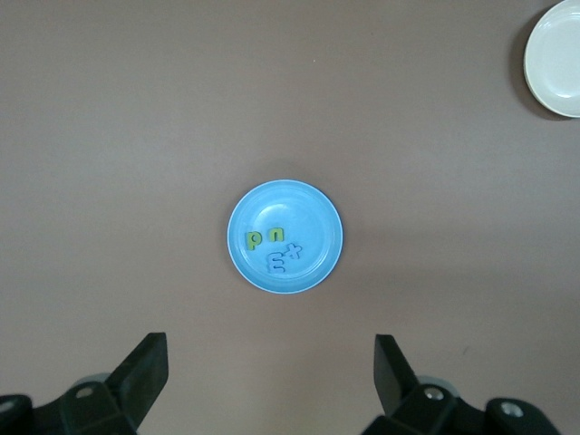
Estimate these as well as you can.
What's the camera's distance to the spot at (340, 196) in m?
Answer: 0.632 m
Camera-to-spot at (245, 267) range in m?
Answer: 0.623 m
What is the depth value of the spot at (412, 106) in m?
Answer: 0.621 m
So how far away from us is the spot at (370, 41) in this picture in m?
Answer: 0.609 m
From the camera, how far is the spot at (120, 337) in m?
Answer: 0.643 m
For this image, determine the depth of the spot at (104, 392). Give it in m.
Answer: 0.105 m
